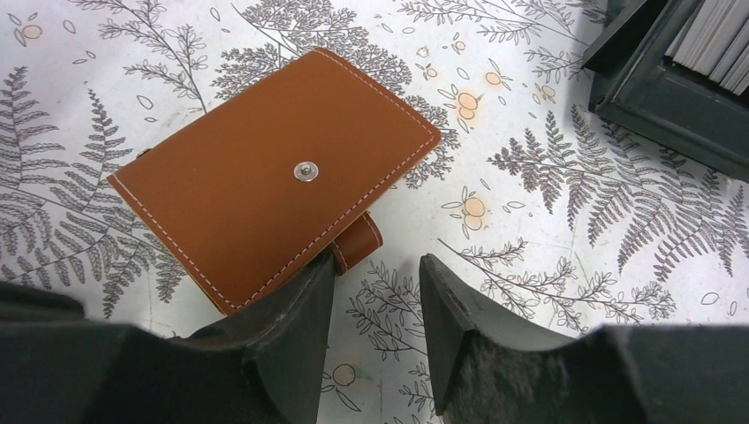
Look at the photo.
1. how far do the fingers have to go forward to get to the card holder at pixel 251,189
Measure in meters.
About 0.011 m
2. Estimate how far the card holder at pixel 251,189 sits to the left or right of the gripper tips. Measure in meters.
0.043 m left
